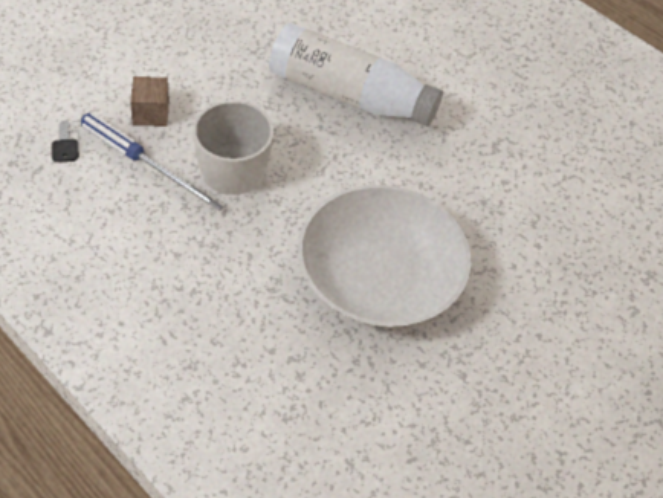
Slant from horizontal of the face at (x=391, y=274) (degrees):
0
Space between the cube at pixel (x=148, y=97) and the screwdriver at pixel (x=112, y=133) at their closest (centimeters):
1.5
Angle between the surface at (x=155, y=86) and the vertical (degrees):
90
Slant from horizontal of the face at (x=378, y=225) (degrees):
32
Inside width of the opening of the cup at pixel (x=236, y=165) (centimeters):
5.4
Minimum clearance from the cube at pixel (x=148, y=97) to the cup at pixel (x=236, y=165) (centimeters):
3.9
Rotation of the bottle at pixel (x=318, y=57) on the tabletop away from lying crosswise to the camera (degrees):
26
